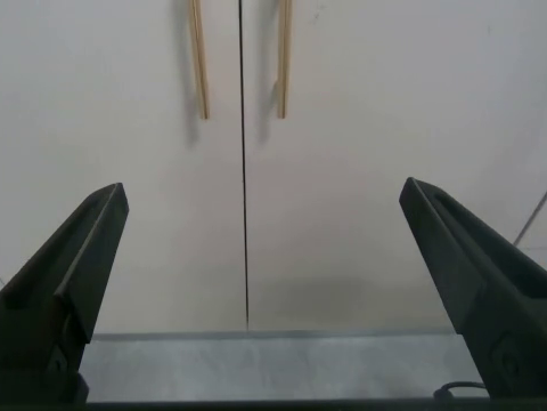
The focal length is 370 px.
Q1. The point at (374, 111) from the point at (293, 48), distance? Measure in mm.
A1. 115 mm

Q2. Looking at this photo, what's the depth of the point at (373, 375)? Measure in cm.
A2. 76.4 cm

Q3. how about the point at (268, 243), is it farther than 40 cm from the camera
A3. yes

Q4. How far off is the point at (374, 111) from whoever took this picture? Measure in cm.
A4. 41.0 cm

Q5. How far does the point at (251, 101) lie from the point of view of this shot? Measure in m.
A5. 0.385 m

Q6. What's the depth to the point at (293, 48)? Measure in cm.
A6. 35.5 cm

